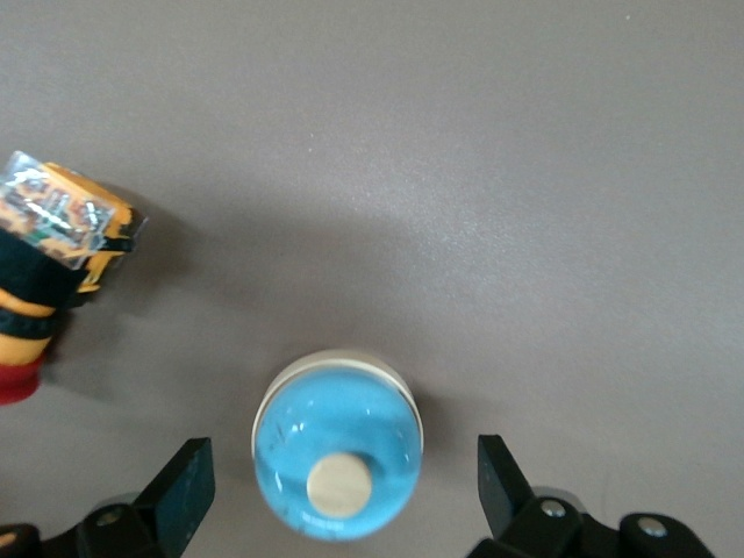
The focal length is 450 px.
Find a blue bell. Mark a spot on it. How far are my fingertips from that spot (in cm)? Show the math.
Where the fingertips would meet: pixel (344, 444), depth ~ 16.4 cm
Blue bell: pixel (336, 456), depth ~ 13.6 cm
Ahead = object depth - fingertip depth = 13.6 - 16.4 = -2.8 cm
Right of the fingertips ~ -0.1 cm
Down from the fingertips ~ -0.6 cm
Distance = sqrt(ahead**2 + right**2 + down**2) = sqrt((-2.8)**2 + (-0.1)**2 + (-0.6)**2) = 2.9 cm
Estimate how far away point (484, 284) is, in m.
0.176
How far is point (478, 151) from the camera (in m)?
0.171
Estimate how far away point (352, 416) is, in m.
0.141
